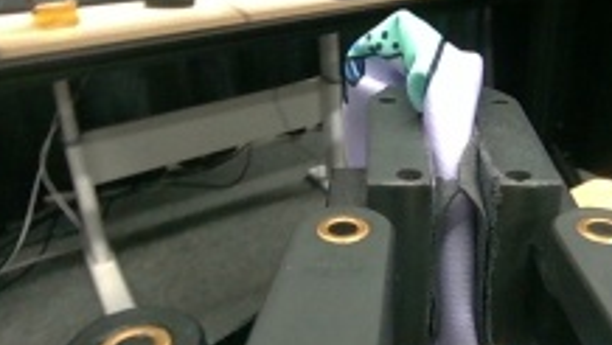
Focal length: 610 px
Operator: The point at (414, 107) — depth?
Robot: 105 millimetres.
Operator: Quick one: depth of the point at (422, 231)?
Robot: The depth is 84 millimetres.
Operator: Which is farther away in this picture, the point at (284, 231) or the point at (436, 77)?
Robot: The point at (284, 231), by depth.
Operator: What's the camera depth reading for the point at (529, 253)?
Robot: Approximately 81 millimetres.
